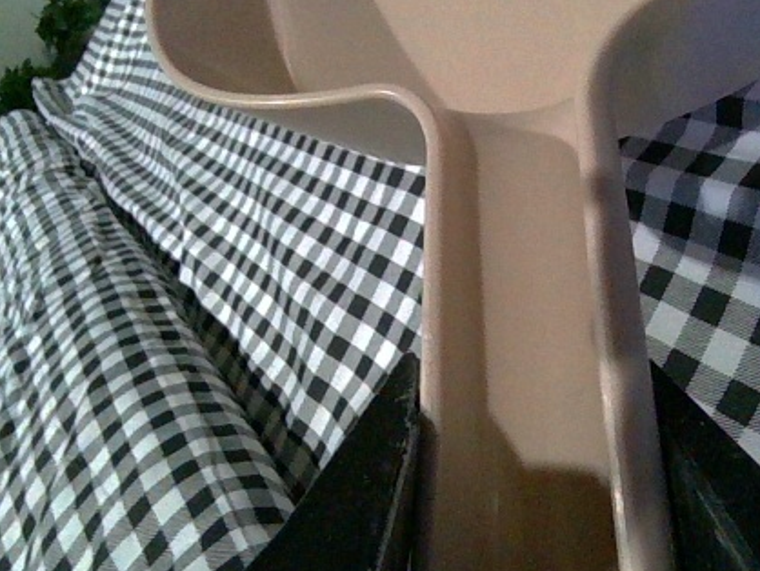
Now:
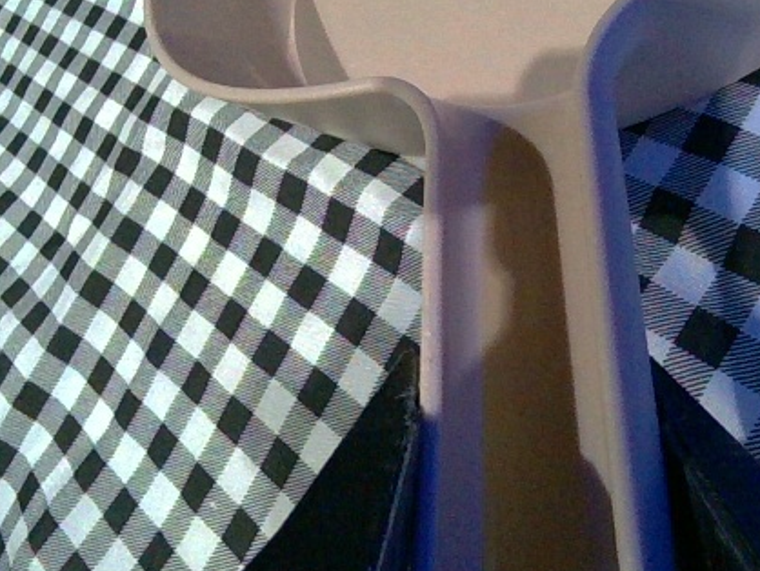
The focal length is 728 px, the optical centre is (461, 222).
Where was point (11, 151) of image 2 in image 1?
[308, 191]
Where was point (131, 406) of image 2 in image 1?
[410, 335]
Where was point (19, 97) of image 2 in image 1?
[310, 155]
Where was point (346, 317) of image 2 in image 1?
hidden
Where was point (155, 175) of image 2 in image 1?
[415, 181]
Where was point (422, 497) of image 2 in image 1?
on the gripper
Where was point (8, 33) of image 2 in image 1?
hidden
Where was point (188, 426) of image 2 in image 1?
hidden
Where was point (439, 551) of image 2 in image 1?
on the gripper
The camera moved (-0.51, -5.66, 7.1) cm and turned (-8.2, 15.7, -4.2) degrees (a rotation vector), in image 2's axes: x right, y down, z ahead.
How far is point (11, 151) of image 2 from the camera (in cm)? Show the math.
In image 1: (308, 191)
Lens distortion: small
Without the rotation = (308, 191) rotated by (8.2, -15.7, 4.2) degrees = (83, 55)
Parallax in y = 55 - 151 = -96 px
Pixels from centre = 55 - 222 = -167 px
Depth = (focal length * move down - pixels from centre * move ahead) / parallax = (728 * (-5.66) - (-167) * 7.1) / (-96) = (-4120.48 - (-1185.7)) / (-96) = -2934.78 / (-96) = 30.6 cm
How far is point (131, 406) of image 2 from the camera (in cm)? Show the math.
In image 1: (410, 335)
Lens distortion: small
Without the rotation = (410, 335) rotated by (8.2, -15.7, 4.2) degrees = (197, 221)
Parallax in y = 221 - 406 = -185 px
Pixels from centre = 221 - 222 = -1 px
Depth = (focal length * move down - pixels from centre * move ahead) / parallax = (728 * (-5.66) - (-1) * 7.1) / (-185) = (-4120.48 - (-7.1)) / (-185) = -4113.38 / (-185) = 22.2 cm
